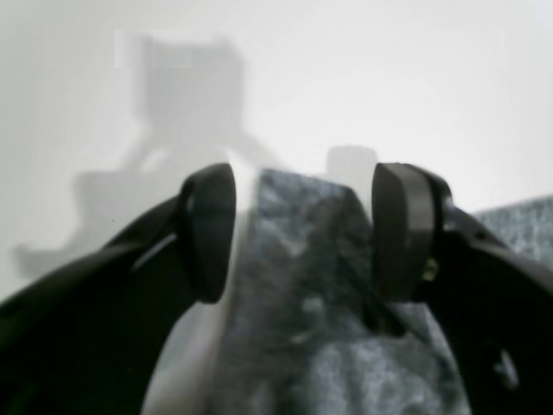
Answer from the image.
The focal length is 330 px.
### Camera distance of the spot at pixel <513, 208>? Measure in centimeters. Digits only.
11

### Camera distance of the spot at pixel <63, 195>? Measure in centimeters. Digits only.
14

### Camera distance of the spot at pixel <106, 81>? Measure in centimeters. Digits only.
13

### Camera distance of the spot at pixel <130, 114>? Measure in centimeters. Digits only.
13

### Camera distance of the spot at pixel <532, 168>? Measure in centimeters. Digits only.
11

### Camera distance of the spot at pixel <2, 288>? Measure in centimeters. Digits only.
15

